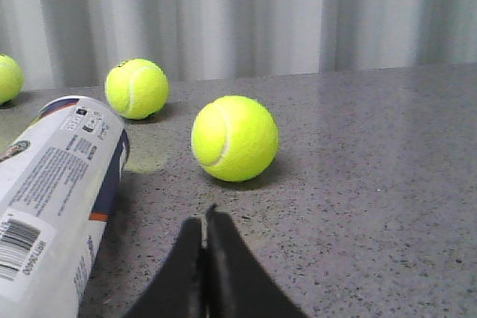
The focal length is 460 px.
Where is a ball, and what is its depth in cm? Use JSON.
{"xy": [235, 139], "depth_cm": 33.3}
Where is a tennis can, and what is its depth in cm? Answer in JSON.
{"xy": [24, 220], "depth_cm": 19.9}
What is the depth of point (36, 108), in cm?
56.6
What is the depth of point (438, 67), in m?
0.66
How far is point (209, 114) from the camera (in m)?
0.35
